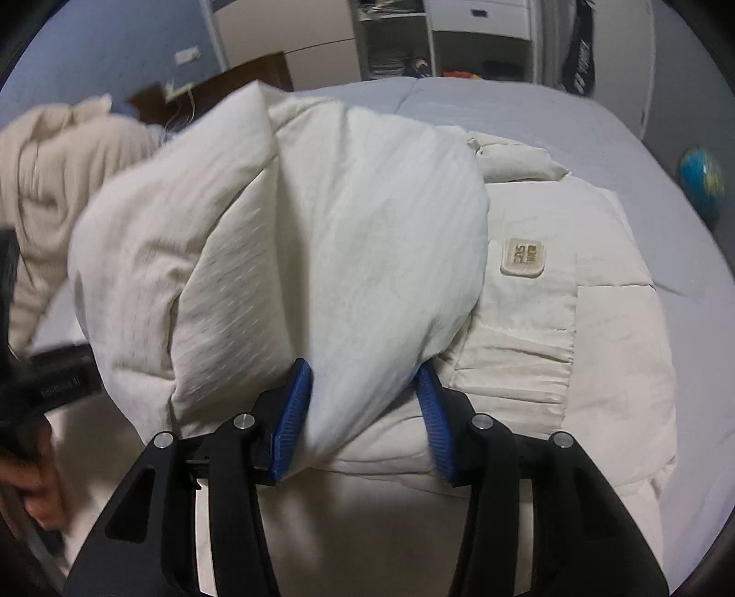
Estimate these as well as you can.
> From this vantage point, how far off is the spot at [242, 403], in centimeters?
I'd estimate 9.4 cm.
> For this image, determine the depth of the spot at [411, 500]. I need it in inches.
Roughly 4.4 in from the viewpoint.
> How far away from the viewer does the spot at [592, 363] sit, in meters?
0.105 m from the camera.
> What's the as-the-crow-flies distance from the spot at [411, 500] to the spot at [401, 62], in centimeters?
Roughly 194.4 cm.
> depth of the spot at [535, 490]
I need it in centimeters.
The depth is 5.6 cm.
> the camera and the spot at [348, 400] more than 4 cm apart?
Yes
